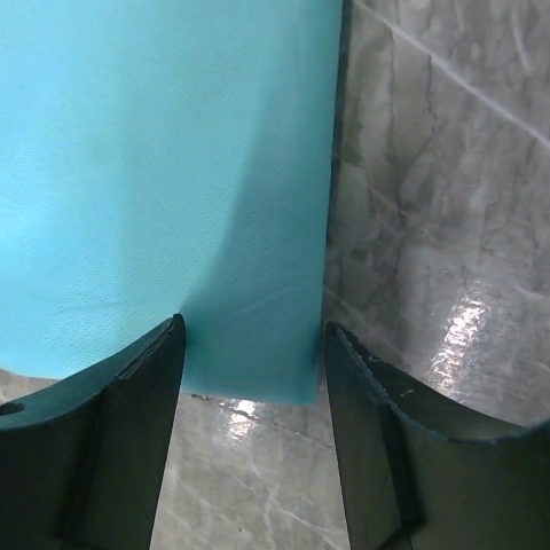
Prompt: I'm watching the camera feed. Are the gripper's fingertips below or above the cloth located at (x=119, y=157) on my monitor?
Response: below

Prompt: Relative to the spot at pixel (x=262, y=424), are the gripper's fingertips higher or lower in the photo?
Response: higher

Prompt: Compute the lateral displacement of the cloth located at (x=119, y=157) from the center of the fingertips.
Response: 47 mm to the left

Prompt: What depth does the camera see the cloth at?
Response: 154 mm

